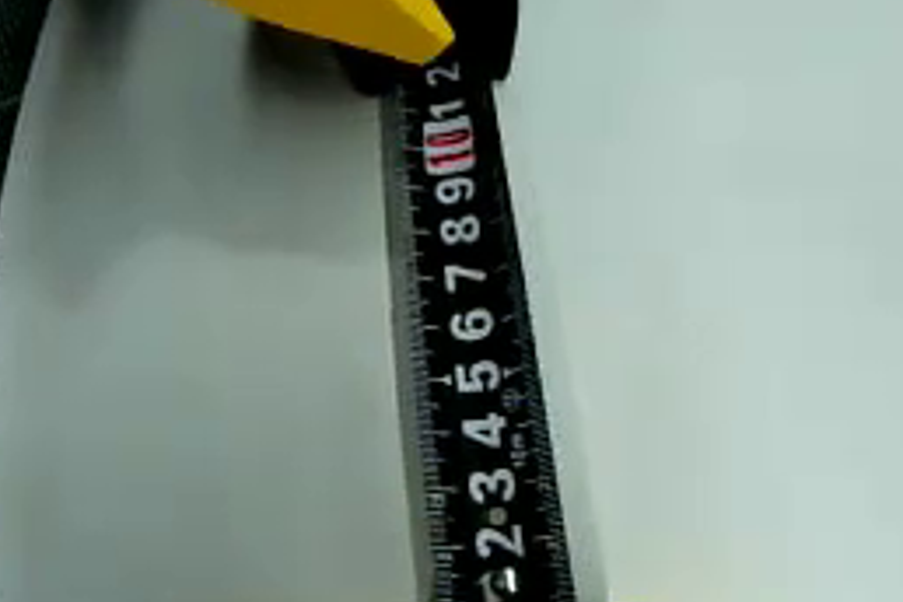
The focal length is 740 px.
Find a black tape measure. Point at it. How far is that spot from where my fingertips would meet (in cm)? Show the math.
Where the fingertips would meet: at (535, 583), depth ≈ 12.5 cm
Black tape measure: at (502, 600), depth ≈ 10.5 cm
Forward = object depth - fingertip depth = 10.5 - 12.5 = -2.0 cm
Right of the fingertips ≈ -0.6 cm
Down from the fingertips ≈ -0.7 cm
Straight-line distance = √(forward² + right² + down²) = √((-2.0)² + (-0.6)² + (-0.7)²) = 2.2 cm
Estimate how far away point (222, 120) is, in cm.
17.5
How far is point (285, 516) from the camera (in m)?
0.136
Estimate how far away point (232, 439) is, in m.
0.143
